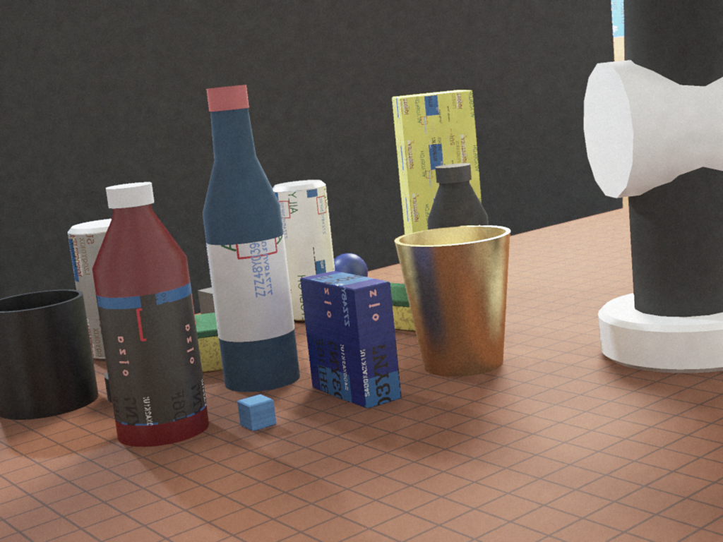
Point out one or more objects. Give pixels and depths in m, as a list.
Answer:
- box [351, 337]: 0.726 m
- bottle [246, 255]: 0.777 m

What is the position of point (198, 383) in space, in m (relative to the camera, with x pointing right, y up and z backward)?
(-0.111, -0.077, -0.711)

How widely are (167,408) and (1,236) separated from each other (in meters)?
0.691

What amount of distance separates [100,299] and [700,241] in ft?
1.372

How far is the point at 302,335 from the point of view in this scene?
0.961m

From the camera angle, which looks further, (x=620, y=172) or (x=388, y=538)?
(x=620, y=172)

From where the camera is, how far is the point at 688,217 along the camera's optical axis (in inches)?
28.92

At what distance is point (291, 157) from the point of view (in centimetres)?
155.3

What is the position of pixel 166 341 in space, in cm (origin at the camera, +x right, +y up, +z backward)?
(-12.9, -4.7, -68.6)

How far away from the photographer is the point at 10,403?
78.7cm

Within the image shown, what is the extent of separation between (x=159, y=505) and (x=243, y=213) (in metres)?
0.253

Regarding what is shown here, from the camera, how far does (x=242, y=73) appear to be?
4.882ft

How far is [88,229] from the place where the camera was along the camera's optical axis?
91.6 centimetres

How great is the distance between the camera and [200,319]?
904 mm

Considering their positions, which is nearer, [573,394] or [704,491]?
[704,491]

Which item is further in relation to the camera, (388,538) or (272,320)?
(272,320)

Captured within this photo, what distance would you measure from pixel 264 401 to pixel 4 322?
216mm

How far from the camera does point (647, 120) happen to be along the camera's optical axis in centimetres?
70.6
